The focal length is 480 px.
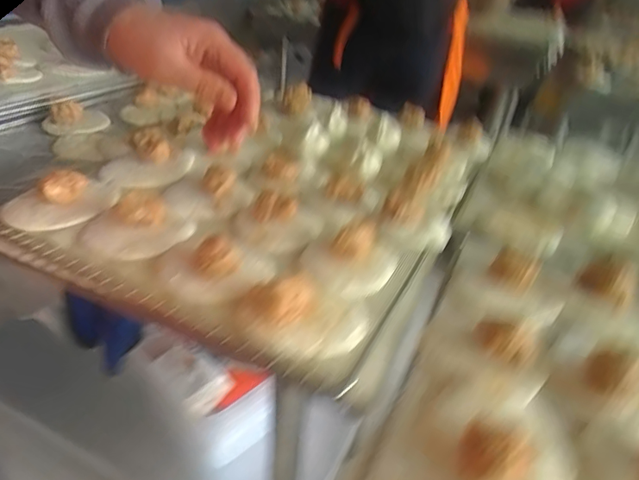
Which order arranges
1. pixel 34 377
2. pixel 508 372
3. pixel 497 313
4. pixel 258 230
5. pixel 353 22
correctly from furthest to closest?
pixel 353 22
pixel 34 377
pixel 258 230
pixel 497 313
pixel 508 372

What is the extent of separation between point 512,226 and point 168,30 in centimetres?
43.6

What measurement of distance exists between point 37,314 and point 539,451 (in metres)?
0.999

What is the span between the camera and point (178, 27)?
379mm

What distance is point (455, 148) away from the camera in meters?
0.751

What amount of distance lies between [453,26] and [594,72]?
3.016 feet

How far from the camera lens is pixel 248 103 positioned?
380 millimetres

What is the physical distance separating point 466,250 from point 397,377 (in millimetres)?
156

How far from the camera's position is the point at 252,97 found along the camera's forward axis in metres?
0.381

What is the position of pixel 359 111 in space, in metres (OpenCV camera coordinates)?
(0.069, -0.220, 0.831)

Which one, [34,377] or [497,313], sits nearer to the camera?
[497,313]

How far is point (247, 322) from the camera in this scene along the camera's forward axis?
38.6 centimetres

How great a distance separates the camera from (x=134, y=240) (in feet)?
1.478

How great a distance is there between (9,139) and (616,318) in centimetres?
79.8

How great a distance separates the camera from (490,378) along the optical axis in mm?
357

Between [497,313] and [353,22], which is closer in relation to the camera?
[497,313]

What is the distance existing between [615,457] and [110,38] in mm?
477

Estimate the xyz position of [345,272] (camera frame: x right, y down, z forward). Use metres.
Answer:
(0.024, 0.030, 0.443)

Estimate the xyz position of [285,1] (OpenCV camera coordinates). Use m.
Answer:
(-0.158, -1.102, 2.245)

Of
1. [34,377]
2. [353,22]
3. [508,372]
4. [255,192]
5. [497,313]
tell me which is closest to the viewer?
[508,372]

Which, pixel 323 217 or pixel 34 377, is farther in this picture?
pixel 34 377

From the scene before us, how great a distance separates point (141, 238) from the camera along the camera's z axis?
0.452 m

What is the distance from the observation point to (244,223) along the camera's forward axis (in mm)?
511
